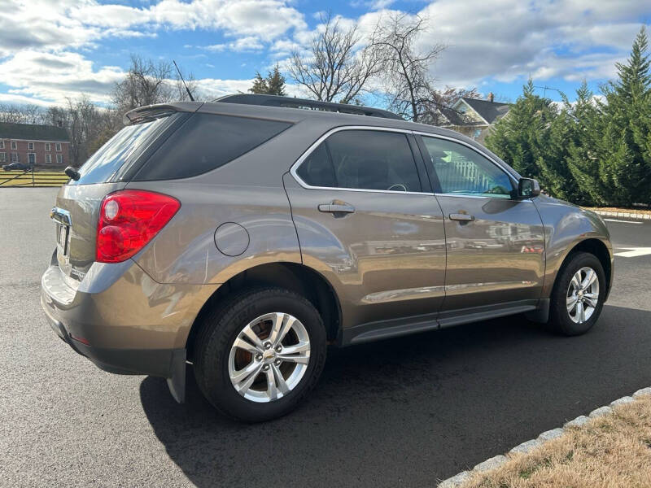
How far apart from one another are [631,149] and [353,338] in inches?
660

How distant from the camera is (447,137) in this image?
3873mm

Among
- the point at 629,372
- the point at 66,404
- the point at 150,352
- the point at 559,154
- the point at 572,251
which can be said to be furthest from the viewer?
the point at 559,154

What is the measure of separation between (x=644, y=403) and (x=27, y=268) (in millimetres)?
7358

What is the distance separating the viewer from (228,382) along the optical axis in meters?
2.73

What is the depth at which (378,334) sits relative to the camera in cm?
333

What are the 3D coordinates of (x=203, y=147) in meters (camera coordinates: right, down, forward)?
(-0.68, -0.54, 2.79)

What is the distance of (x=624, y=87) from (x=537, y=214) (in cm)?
1646

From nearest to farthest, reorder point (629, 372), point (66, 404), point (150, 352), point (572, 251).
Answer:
point (150, 352)
point (66, 404)
point (629, 372)
point (572, 251)

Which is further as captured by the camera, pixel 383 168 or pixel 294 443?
pixel 383 168

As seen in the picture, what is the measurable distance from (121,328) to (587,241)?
13.6 feet

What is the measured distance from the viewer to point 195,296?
8.48 ft

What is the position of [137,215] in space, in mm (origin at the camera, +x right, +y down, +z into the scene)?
(-938, -140, 2490)

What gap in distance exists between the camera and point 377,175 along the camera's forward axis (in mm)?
3379

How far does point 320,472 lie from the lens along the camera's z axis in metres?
2.46

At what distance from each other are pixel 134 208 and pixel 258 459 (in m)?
1.43

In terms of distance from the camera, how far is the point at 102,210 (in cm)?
253

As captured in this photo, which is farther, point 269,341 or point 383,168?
point 383,168

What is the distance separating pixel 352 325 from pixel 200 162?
1.39m

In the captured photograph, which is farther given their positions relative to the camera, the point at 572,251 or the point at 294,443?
the point at 572,251

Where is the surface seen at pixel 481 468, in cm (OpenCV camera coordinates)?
(75, 108, 239)

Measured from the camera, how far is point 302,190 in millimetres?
2965

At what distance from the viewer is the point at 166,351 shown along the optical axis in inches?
102
